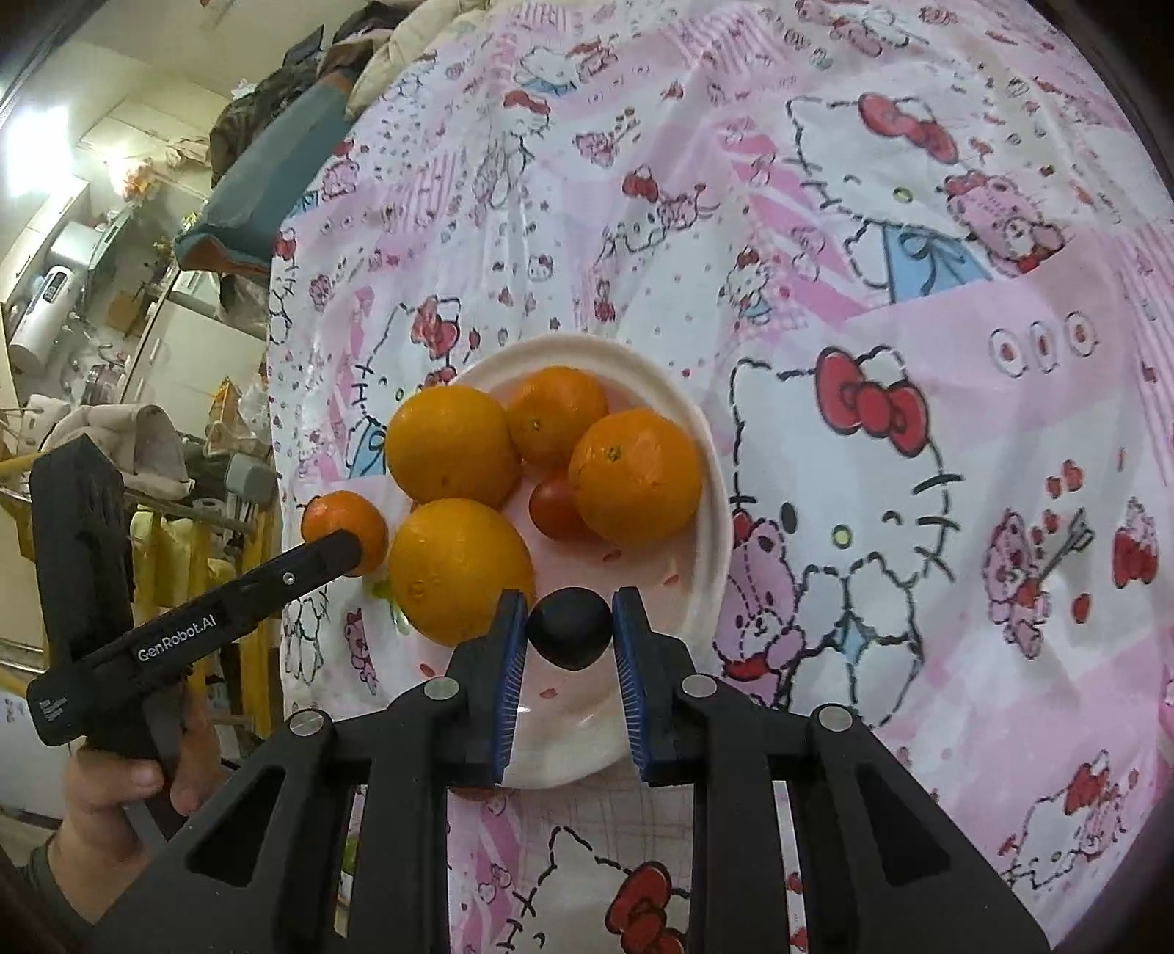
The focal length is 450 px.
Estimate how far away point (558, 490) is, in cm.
17.3
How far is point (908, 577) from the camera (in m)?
0.11
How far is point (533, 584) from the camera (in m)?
0.18
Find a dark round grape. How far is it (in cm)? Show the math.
Position in the image: (569, 627)
Endpoints: (542, 655), (601, 596)
Size in the image = sqrt((601 - 542)^2 + (655 - 596)^2) = 83 px
Real size ≈ 2.2 cm
Distance = focal length * real size / size in the image = 450 * 2.2 / 83 = 11.9 cm
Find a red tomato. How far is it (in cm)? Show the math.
Position in the image: (556, 518)
Endpoints: (542, 481), (567, 540)
Size in the image = sqrt((567 - 542)^2 + (540 - 481)^2) = 64 px
Real size ≈ 2.5 cm
Distance = focal length * real size / size in the image = 450 * 2.5 / 64 = 17.6 cm
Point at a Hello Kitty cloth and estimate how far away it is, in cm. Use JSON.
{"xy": [890, 233], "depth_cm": 12.6}
